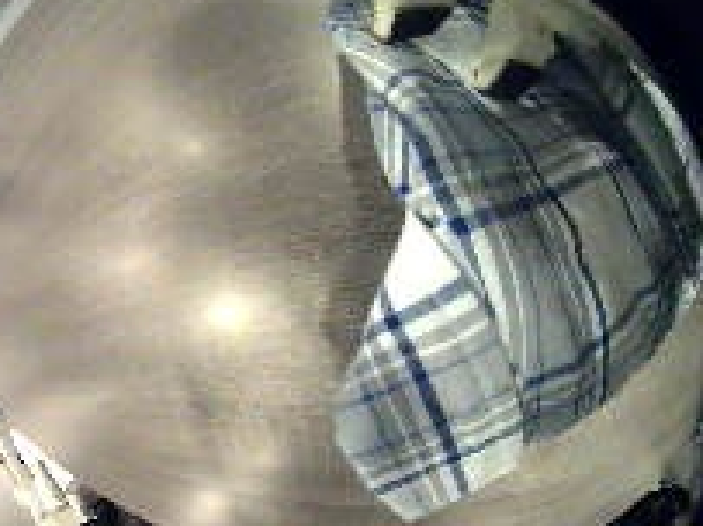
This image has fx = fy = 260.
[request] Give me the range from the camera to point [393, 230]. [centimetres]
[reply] approximately 10 cm
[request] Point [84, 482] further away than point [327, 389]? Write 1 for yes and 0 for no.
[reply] 1
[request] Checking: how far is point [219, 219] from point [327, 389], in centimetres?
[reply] approximately 9 cm
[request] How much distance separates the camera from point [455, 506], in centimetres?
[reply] approximately 10 cm
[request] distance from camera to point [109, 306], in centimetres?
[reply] approximately 11 cm
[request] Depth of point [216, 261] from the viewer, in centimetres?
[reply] approximately 11 cm
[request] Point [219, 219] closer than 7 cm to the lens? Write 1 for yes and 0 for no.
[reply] 0
